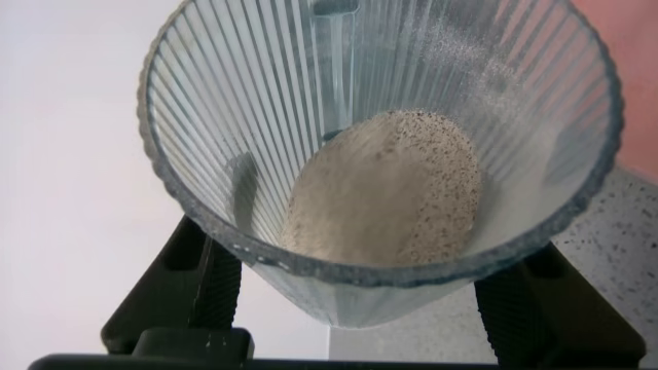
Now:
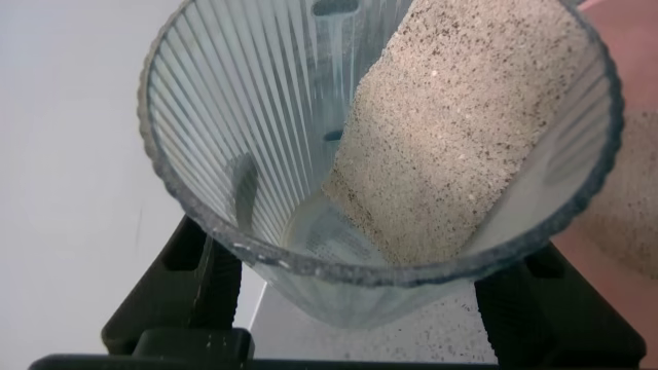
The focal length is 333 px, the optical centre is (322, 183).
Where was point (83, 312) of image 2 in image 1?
hidden
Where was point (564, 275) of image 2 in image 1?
on the gripper
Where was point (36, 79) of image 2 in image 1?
[62, 83]
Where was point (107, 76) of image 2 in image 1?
[121, 59]
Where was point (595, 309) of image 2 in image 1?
on the gripper
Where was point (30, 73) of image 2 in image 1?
[55, 79]
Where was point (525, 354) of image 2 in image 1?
on the gripper
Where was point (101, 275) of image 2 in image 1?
hidden
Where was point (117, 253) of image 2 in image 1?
hidden
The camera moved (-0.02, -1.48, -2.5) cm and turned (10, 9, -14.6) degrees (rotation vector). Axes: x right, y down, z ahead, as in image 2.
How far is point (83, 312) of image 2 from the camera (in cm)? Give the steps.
In image 1: hidden, so can't triangulate
Estimated depth ≈ 46.1 cm
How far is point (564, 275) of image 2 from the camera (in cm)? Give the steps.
In image 1: it moves with the camera, so can't triangulate
Estimated depth ≈ 7.7 cm
